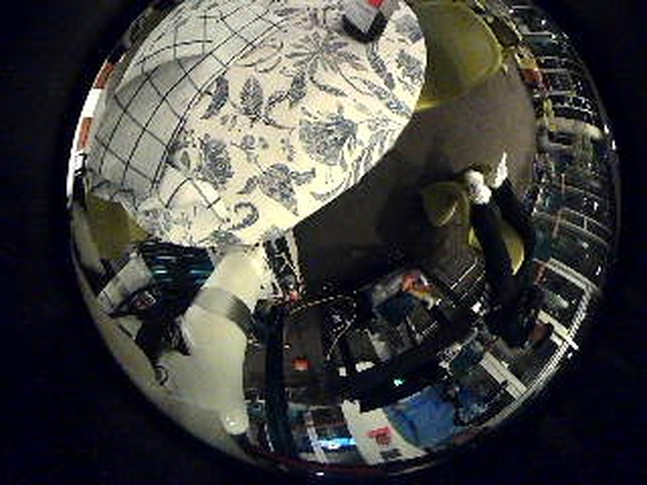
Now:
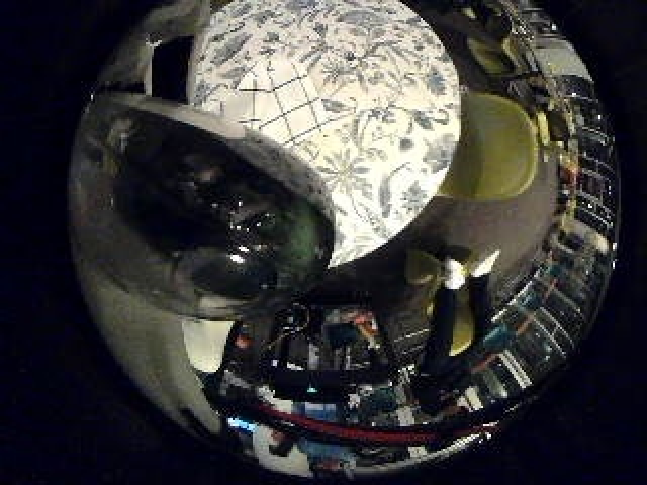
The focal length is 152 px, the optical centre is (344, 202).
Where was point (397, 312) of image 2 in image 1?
[437, 261]
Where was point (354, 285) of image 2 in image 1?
[385, 252]
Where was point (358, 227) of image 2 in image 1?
[366, 105]
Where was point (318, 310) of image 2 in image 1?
[361, 293]
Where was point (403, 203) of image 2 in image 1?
[401, 70]
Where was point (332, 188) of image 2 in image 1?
[314, 68]
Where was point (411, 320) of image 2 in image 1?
[455, 261]
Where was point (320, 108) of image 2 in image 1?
[272, 16]
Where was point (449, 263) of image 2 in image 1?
[470, 176]
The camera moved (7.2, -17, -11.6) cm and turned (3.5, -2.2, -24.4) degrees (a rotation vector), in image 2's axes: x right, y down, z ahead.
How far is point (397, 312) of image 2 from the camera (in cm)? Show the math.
Match in image 1: (437, 261)
Lens distortion: too large to triangulate
Depth ~ 146.9 cm
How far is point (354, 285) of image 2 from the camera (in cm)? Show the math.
Match in image 1: (385, 252)
Lens distortion: too large to triangulate
Depth ~ 131.2 cm
